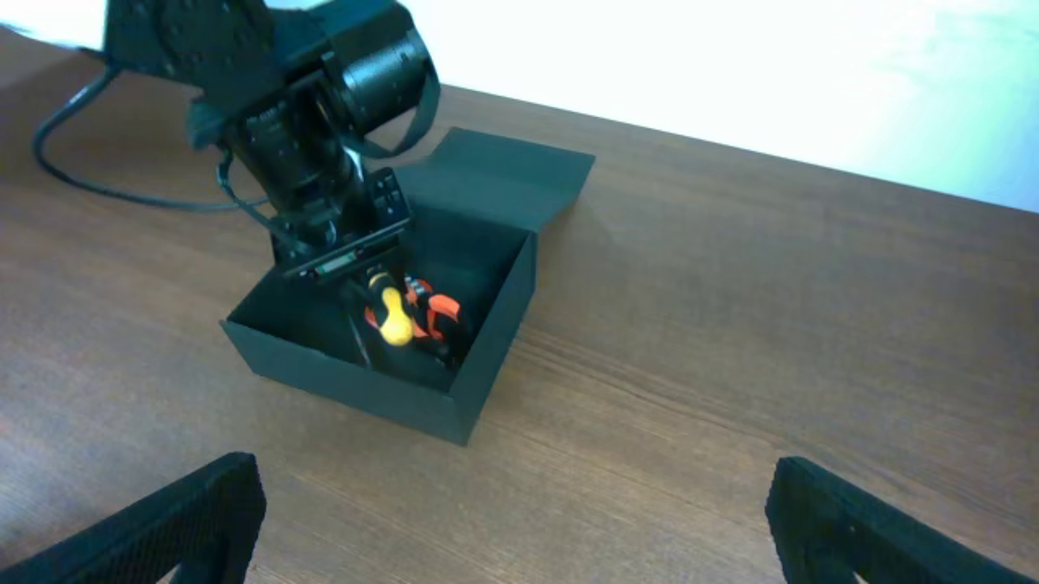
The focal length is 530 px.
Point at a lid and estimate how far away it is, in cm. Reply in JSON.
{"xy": [499, 179], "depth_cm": 65.3}
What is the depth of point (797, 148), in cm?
67.0
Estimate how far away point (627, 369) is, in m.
0.474
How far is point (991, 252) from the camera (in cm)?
57.1
